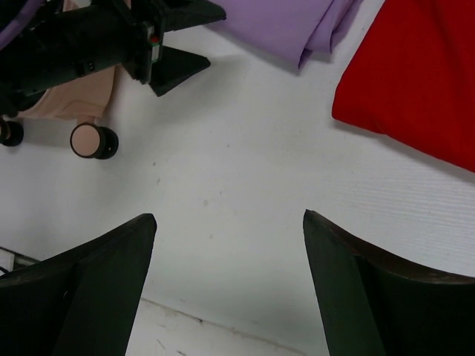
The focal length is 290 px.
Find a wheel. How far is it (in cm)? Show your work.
Pixel: (91, 141)
Edge pixels: (93, 157), (95, 125)
Size in the image = sqrt((95 - 93)^2 + (157 - 125)^2) = 32 px
Real size: about 4.8 cm
Depth = focal length * real size / size in the image = 290 * 4.8 / 32 = 43.5 cm
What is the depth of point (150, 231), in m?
0.142
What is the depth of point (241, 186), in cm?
37.7
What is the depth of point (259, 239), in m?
0.365
